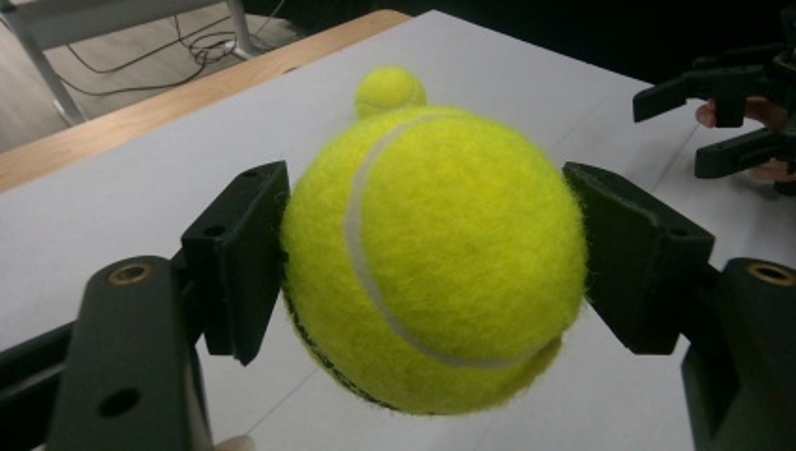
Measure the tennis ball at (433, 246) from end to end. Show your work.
Real span: about 6.5 cm
Endpoints: (433, 108), (433, 412)
Apparent span = 412 - 108 = 304 px
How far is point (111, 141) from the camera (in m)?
0.413
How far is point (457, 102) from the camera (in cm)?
44.5
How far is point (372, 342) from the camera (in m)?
0.078
